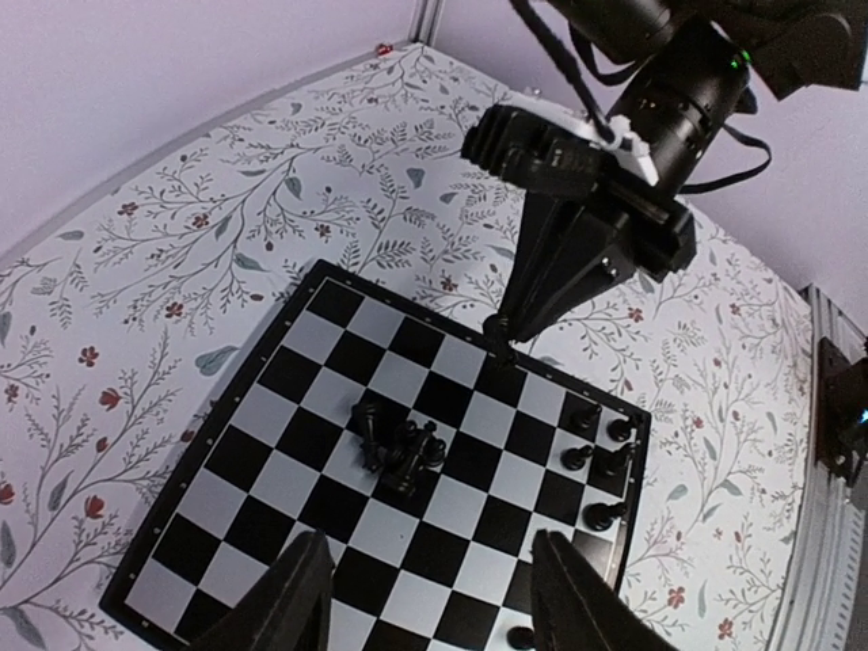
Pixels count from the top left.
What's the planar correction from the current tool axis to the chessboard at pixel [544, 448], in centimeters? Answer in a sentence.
Aligning the claw with the chessboard at pixel [544, 448] in the end effector's frame takes 7.5 centimetres right and 11.6 centimetres down.
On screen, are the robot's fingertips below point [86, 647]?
No.
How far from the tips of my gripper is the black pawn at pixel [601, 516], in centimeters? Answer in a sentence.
The gap between the jaw tips and the black pawn at pixel [601, 516] is about 21.4 centimetres.
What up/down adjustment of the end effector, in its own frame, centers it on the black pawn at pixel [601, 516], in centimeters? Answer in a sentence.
For the arm to point straight at the black pawn at pixel [601, 516], its up/down shift in the tool frame is 13.9 centimetres down.
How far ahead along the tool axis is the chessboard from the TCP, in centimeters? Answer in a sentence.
To be level with the chessboard, the gripper must still advance 16.6 centimetres.
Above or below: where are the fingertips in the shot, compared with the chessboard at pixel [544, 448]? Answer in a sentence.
The fingertips appear below the chessboard at pixel [544, 448] in the shot.
